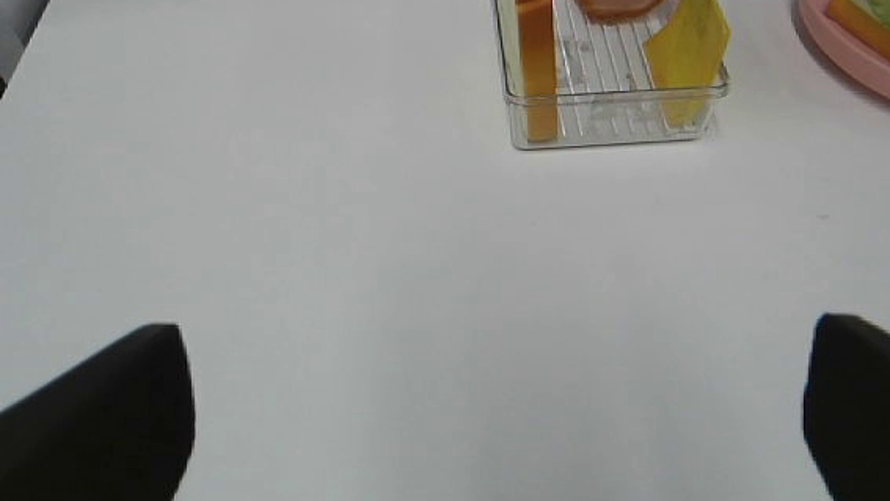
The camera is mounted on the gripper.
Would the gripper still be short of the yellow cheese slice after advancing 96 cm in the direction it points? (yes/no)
no
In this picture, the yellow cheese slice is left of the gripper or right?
Right, that's it.
